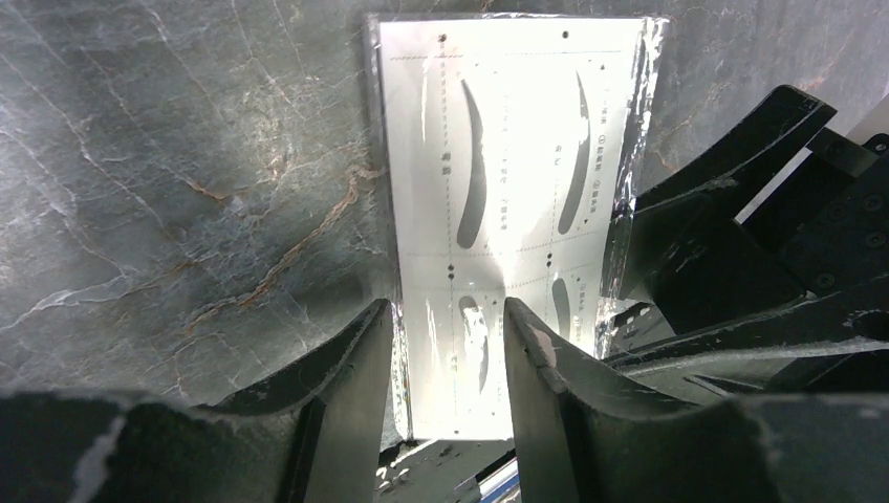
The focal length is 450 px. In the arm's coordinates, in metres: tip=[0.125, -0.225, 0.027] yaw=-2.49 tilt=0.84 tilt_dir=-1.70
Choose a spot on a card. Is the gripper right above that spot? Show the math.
Card: pixel (514, 157)
Where the gripper would land: (431, 301)
Gap right in the picture: about 0.021 m
Gap up in the picture: about 0.048 m
Picture right, in the arm's axes = (cos(yaw), sin(yaw)) = (cos(-2.49), sin(-2.49)) = (-0.795, -0.606)
Picture up, in the arm's axes = (-sin(yaw), cos(yaw)) = (0.606, -0.795)
Move = gap right * picture right + gap up * picture up = 0.021 * (-0.795, -0.606) + 0.048 * (0.606, -0.795) = (0.012, -0.051) m
Target = tip + move = (0.125, -0.225) + (0.012, -0.051) = (0.137, -0.276) m
Length of the move = sqrt(0.012^2 + (-0.051)^2) = 0.052 m
Lined up (within 0.02 m)? 0.052 >= 0.02, so no
